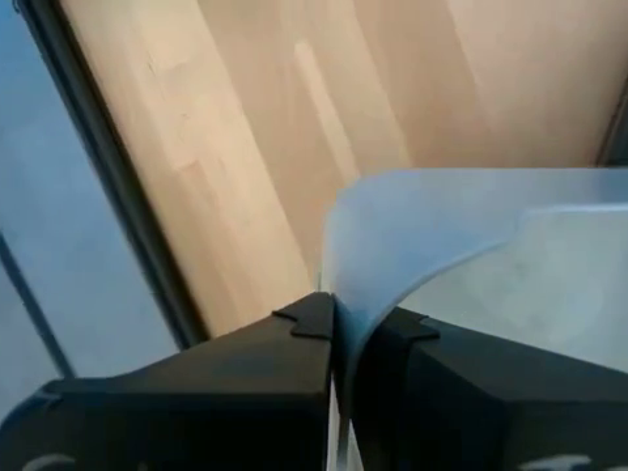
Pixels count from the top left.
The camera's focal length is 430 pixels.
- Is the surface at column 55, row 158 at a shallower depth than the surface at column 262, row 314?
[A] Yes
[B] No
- B
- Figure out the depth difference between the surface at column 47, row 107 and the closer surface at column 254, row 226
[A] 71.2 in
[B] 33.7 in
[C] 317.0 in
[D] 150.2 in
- B
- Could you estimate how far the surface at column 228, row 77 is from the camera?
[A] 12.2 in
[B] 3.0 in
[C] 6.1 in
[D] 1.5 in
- A
